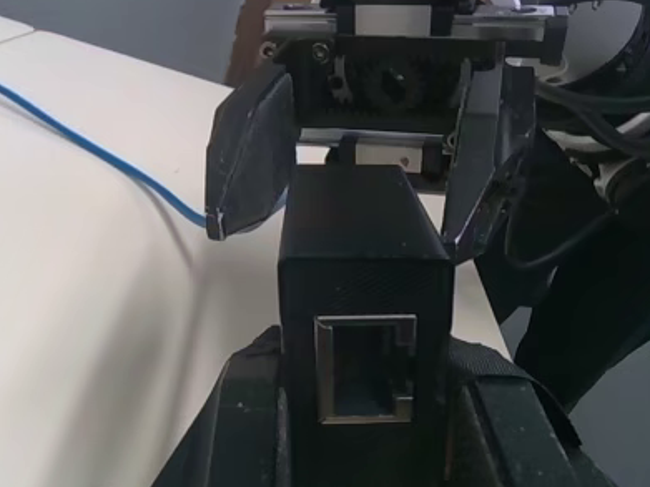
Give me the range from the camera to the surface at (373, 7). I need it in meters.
0.160 meters from the camera.
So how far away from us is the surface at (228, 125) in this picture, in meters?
Its depth is about 0.140 meters.
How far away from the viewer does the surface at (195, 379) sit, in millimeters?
It's roughly 250 millimeters from the lens.
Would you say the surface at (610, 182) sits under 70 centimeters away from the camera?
yes
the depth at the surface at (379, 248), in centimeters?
I'd estimate 8.1 centimeters.
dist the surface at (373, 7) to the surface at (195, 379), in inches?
Just about 6.0 inches.
